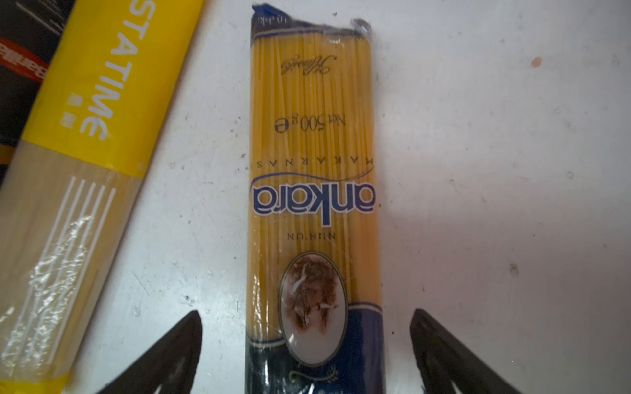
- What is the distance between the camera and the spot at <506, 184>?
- Around 152 millimeters.
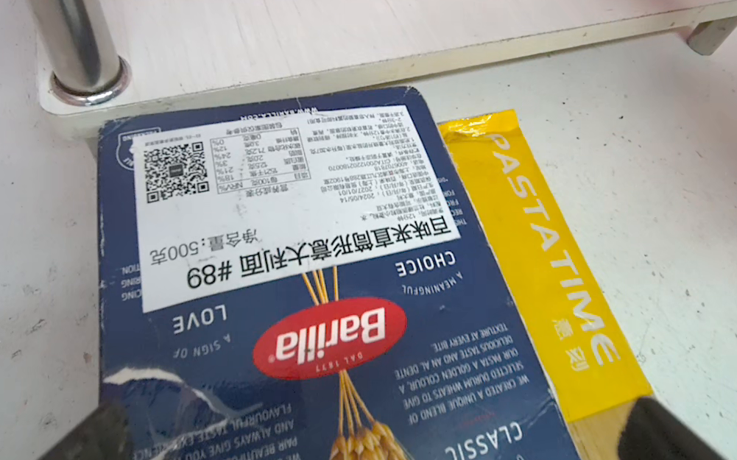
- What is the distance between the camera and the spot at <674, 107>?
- Around 357 millimeters.
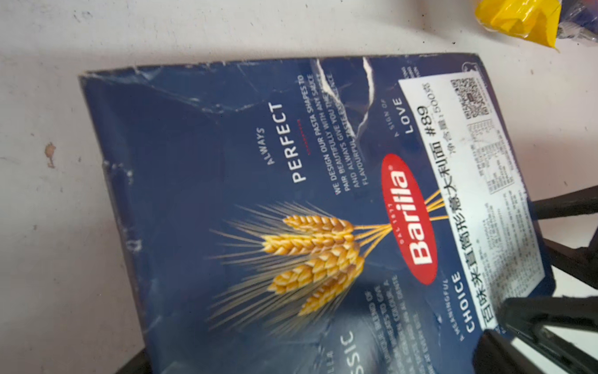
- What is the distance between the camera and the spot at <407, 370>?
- Around 103 millimeters.
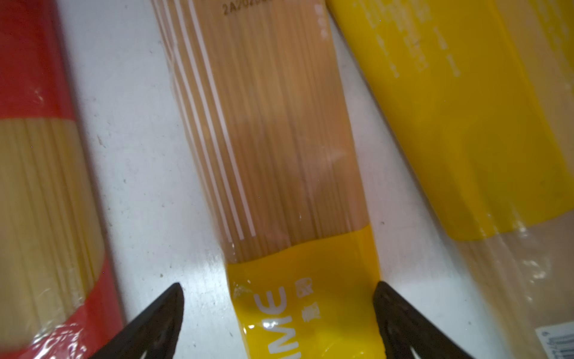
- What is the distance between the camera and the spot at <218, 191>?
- Around 101 millimeters.
